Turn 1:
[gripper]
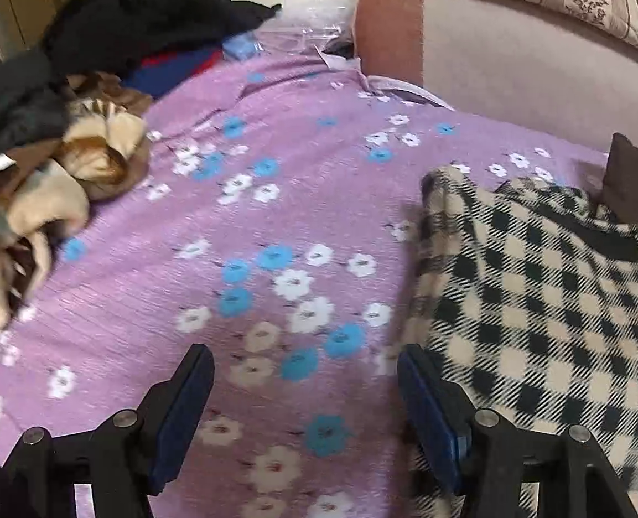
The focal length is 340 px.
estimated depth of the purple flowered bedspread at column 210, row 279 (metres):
0.22
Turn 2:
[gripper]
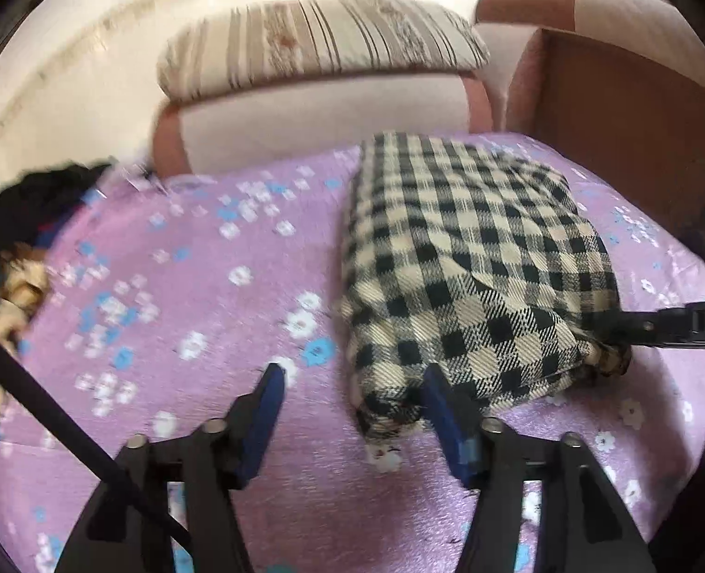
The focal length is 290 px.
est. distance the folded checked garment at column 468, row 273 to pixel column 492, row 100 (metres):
0.69
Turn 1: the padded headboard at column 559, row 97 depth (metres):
0.32
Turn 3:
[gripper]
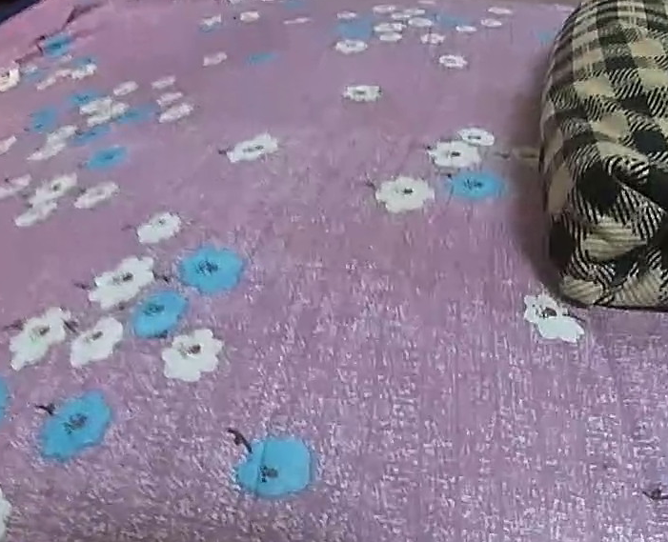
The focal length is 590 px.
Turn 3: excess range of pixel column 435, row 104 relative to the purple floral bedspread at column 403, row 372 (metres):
0.15
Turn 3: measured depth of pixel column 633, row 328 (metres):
0.16
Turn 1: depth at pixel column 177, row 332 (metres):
0.19
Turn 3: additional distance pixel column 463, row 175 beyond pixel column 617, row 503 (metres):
0.12
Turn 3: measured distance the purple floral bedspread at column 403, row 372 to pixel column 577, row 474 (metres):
0.05
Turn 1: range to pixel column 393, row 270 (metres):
0.22
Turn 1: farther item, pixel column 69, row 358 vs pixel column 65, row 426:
pixel column 69, row 358
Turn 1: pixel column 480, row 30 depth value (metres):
0.32
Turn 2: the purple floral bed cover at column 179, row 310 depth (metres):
0.23
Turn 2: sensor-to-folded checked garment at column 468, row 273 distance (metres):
0.16
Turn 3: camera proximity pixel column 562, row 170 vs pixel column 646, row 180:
pixel column 646, row 180
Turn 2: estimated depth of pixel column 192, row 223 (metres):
0.34
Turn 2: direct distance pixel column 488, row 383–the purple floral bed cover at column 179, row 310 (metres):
0.25
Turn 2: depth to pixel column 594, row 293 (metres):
0.14
